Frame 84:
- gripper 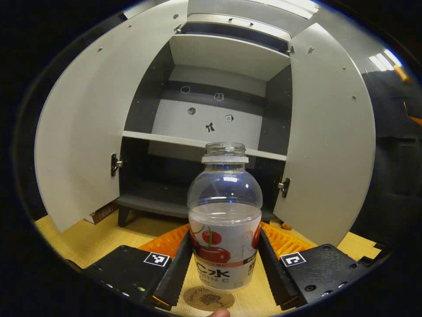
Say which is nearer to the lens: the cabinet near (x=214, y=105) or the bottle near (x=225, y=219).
The bottle.
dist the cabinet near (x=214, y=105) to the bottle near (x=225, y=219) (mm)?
584 mm.
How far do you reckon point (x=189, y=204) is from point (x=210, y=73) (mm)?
662 mm.
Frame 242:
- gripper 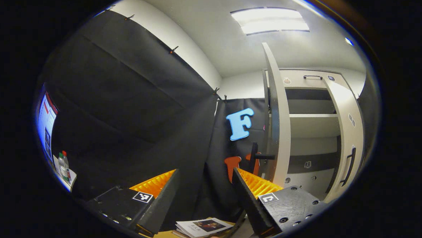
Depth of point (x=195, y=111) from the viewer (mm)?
897 mm.
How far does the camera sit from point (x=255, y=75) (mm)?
1803 mm.
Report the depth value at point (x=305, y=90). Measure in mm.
369 mm.
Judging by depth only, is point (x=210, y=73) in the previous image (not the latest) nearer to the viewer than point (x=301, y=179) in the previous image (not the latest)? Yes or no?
No.
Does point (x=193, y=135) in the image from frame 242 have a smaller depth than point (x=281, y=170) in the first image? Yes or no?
No.
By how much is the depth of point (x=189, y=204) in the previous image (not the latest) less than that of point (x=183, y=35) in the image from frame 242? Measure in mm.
1034 mm.
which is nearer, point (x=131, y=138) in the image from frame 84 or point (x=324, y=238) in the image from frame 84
Point (x=324, y=238) in the image from frame 84.
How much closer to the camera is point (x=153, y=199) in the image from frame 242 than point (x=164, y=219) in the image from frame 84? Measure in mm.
399 mm.
